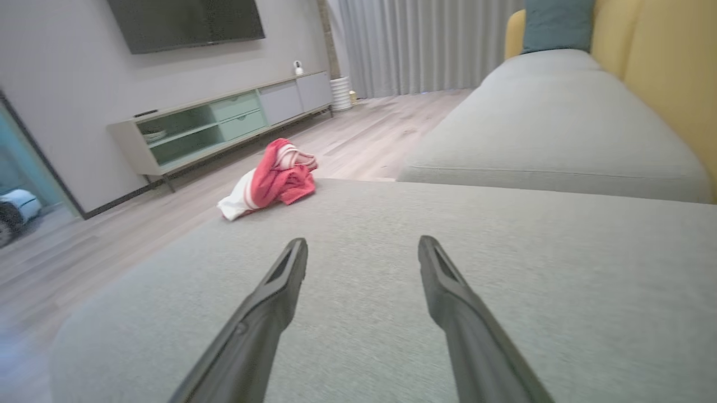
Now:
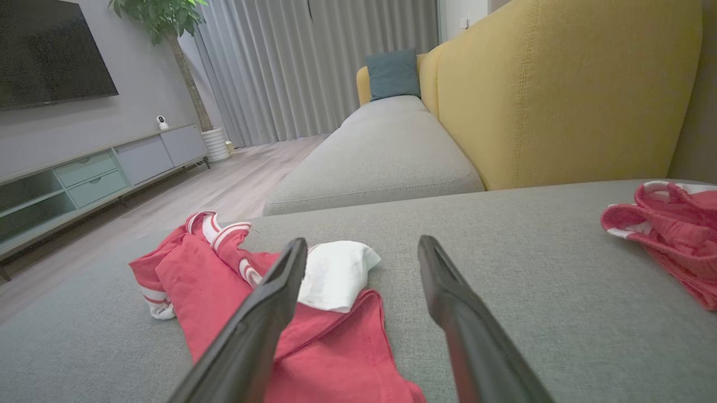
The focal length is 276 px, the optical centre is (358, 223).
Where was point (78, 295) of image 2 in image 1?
[239, 232]
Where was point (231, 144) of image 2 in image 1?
[354, 94]
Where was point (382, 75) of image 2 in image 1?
[542, 22]
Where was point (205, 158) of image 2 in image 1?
[329, 106]
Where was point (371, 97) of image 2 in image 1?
[521, 49]
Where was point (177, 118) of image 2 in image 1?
[311, 64]
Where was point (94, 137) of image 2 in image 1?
[243, 78]
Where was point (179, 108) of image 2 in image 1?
[314, 54]
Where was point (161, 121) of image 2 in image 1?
[297, 66]
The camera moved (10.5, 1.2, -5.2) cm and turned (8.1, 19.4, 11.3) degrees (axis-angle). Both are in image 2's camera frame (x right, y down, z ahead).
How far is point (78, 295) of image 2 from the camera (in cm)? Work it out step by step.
In image 1: (239, 232)
Lens distortion: too large to triangulate
Estimated depth ≈ 37.7 cm
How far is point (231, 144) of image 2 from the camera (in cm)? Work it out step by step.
In image 1: (354, 94)
Lens distortion: small
With the camera's turn undone = (354, 94) rotated by (-8.1, -19.4, -11.3) degrees = (237, 144)
Shift in x = 237 - 231 = 6 px, too small to triangulate
Estimated depth ≈ 363.0 cm
